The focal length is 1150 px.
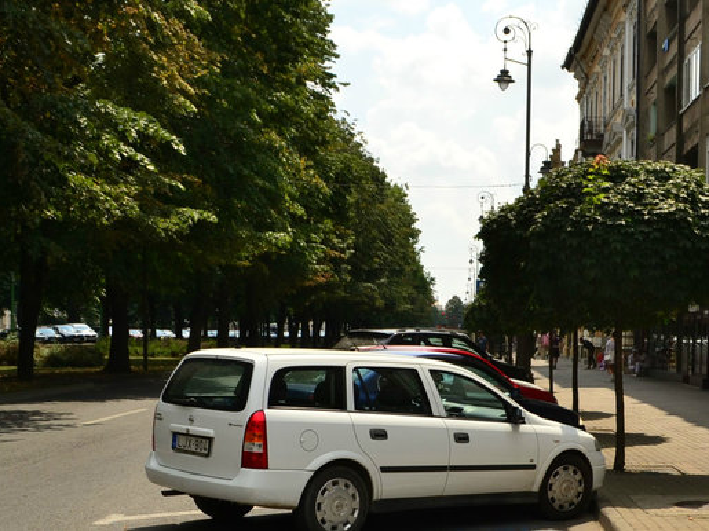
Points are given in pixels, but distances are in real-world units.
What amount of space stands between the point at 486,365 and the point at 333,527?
30.3 ft

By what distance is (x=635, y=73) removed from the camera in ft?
142

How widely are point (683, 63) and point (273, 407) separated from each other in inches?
1135

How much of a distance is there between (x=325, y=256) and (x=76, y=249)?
24.6 metres

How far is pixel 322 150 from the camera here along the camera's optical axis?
40467 mm

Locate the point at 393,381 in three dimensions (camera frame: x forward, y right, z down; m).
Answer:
(9.27, 0.31, 0.94)

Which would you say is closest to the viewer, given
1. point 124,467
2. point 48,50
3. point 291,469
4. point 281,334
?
point 291,469

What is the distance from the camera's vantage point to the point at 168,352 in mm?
56660

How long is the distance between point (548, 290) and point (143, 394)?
15.6 m

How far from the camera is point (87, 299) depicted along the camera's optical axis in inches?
1519

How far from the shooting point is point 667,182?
12.7 m

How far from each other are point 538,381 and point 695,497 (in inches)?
1010

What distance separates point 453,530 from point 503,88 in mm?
29900

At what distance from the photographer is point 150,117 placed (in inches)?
864

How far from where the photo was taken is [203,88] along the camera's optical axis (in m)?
25.9

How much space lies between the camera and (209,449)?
8562 mm

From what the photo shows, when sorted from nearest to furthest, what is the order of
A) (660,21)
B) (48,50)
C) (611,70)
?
(48,50), (660,21), (611,70)

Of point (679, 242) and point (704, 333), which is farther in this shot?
point (704, 333)

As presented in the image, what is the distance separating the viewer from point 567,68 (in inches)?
2621

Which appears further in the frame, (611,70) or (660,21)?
(611,70)

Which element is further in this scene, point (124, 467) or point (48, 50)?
point (48, 50)

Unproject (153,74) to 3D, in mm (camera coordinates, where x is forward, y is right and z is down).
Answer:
(20857, -3623, -3439)

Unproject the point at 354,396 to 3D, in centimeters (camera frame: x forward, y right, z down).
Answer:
(895, 0, 102)
